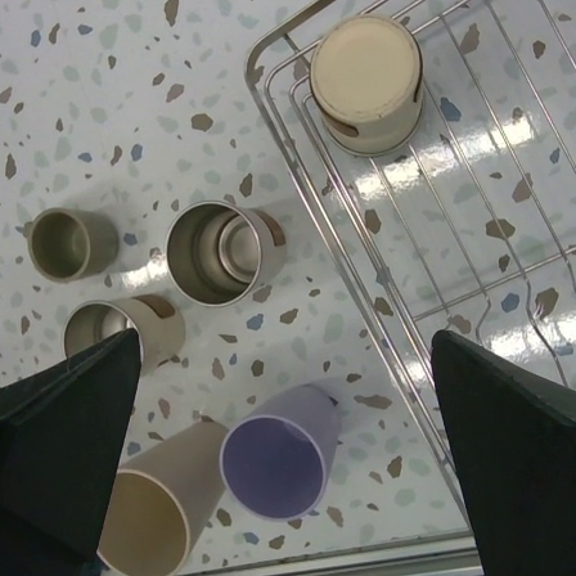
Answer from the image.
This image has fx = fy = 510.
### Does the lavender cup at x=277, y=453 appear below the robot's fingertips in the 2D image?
Yes.

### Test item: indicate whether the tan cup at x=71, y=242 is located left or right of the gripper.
Left.

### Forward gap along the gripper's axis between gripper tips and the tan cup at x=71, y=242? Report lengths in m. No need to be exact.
0.26 m.

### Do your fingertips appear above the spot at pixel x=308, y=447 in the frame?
Yes.

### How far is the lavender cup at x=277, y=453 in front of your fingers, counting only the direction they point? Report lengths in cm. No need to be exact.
7 cm.

